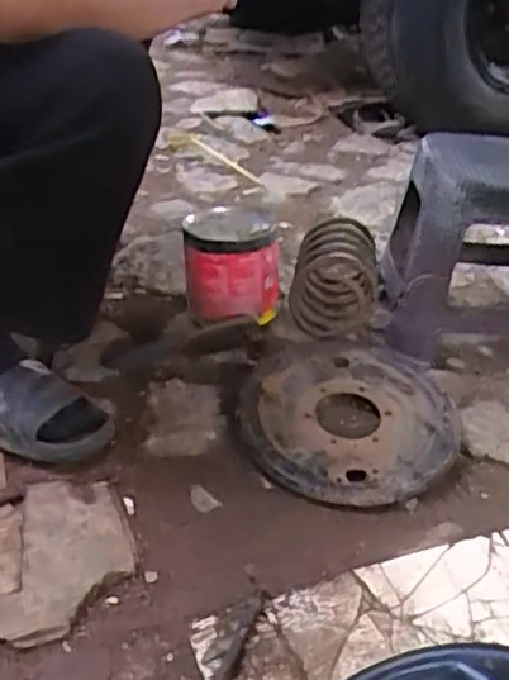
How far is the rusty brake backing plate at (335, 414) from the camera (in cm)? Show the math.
Opposite edges: (236, 421), (461, 422)
Physical size ~ 31.4 cm
Size in pixels = sqrt((461 - 236)**2 + (422 - 421)**2) = 225 px
Focal length ~ 800 px
Depth = focal length * physical size / size in pixels = 800 * 31.4 / 225 = 111.6 cm
